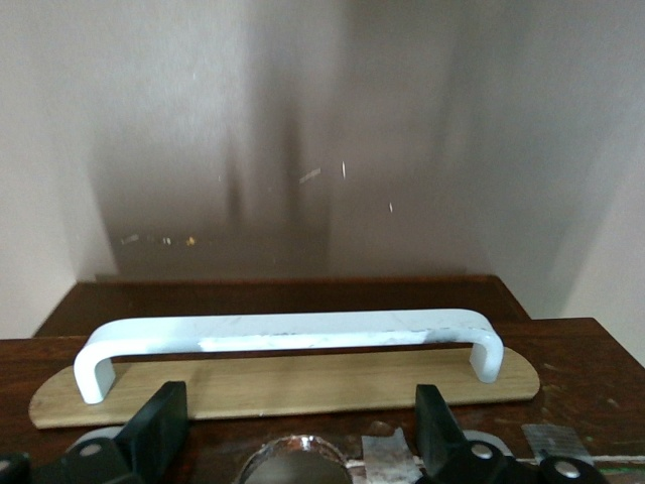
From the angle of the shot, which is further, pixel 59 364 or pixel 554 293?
pixel 554 293

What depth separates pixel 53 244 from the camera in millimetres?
284

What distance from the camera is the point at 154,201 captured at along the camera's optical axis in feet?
0.90

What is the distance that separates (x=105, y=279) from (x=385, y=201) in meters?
0.22

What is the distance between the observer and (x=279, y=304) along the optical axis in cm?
28.5

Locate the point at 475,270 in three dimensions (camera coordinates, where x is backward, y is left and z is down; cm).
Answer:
(-32.7, -12.5, 2.0)

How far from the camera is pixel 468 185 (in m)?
0.29

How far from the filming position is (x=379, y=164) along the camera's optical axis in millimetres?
274

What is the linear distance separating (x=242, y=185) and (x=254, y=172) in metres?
0.01

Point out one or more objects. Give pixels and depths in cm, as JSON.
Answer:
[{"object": "white loop handle", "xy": [292, 333], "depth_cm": 14.6}]

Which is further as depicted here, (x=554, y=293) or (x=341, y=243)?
(x=554, y=293)

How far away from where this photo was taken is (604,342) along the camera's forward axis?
202 millimetres

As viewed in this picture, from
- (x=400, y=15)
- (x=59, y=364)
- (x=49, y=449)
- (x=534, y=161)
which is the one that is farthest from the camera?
(x=534, y=161)

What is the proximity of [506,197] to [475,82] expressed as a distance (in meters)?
0.09

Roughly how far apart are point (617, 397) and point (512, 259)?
0.17 m

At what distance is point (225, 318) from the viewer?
0.511ft

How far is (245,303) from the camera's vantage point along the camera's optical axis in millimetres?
284

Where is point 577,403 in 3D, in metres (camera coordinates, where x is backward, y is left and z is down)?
(-0.168, -0.109, 0.068)
